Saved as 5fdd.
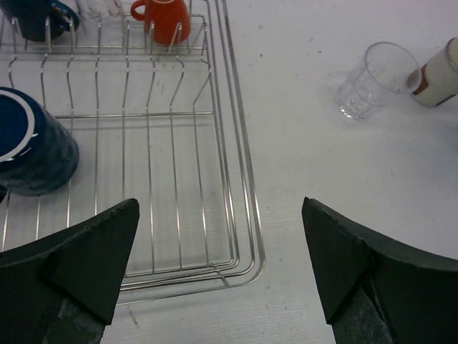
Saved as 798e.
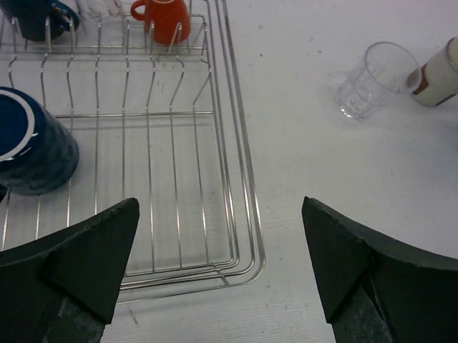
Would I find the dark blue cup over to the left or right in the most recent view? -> left
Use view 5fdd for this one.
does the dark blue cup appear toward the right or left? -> left
